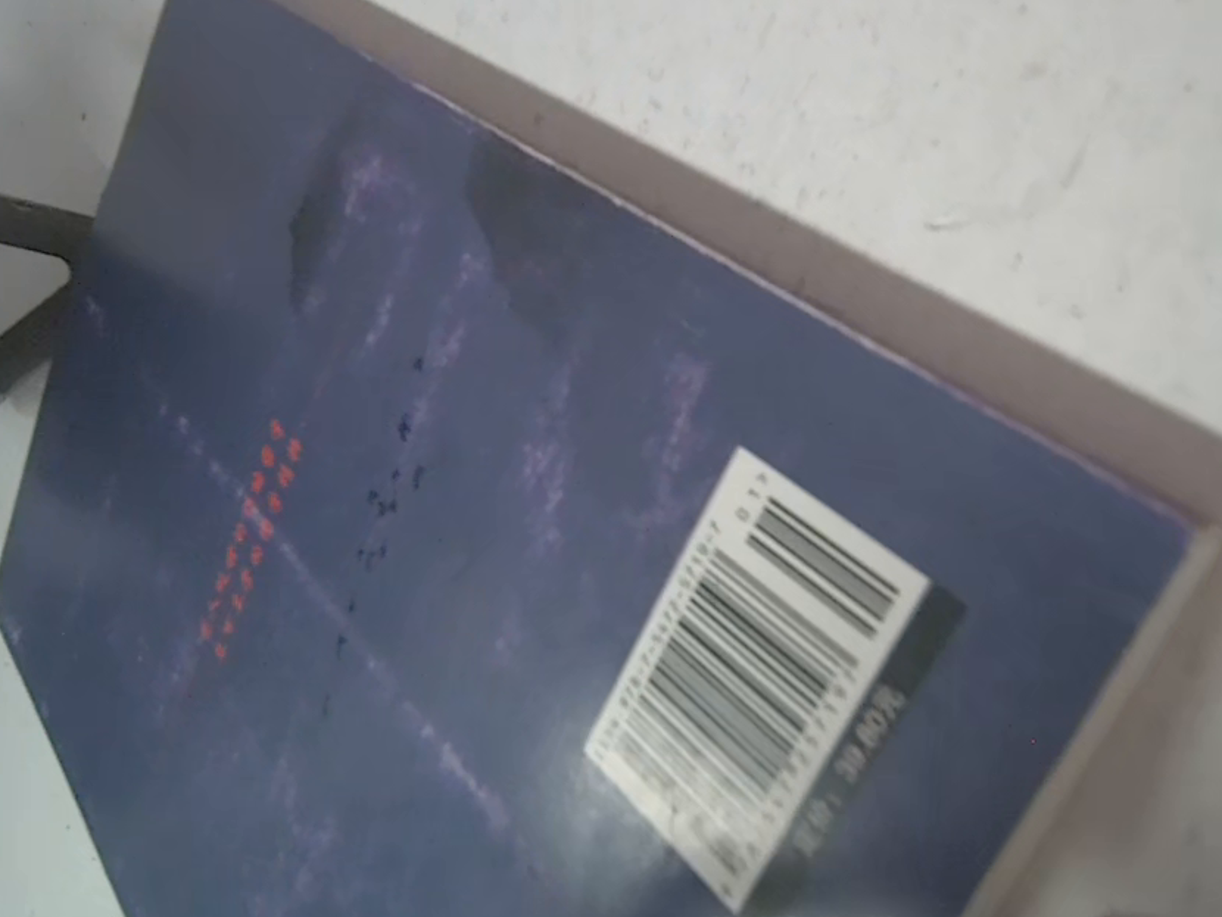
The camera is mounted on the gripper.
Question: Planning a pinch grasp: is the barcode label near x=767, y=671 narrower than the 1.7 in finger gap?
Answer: Yes.

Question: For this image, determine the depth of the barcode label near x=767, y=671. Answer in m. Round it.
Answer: 0.10 m.

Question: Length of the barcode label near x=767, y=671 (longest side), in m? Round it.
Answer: 0.04 m.

